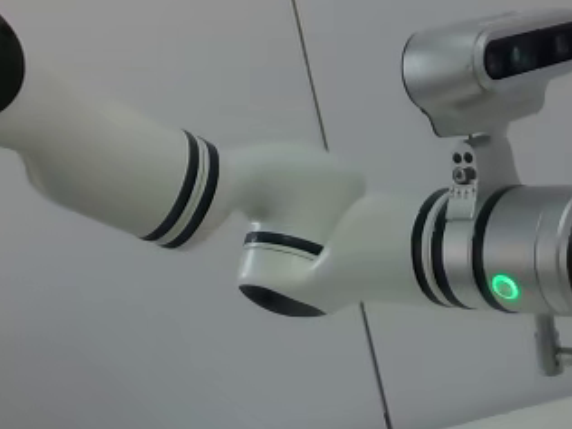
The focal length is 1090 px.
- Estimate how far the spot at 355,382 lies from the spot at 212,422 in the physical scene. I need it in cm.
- approximately 12.0 centimeters
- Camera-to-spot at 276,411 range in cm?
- approximately 87.4 centimeters
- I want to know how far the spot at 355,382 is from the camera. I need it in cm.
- approximately 87.8 centimeters
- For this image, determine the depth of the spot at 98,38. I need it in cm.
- approximately 85.0 centimeters
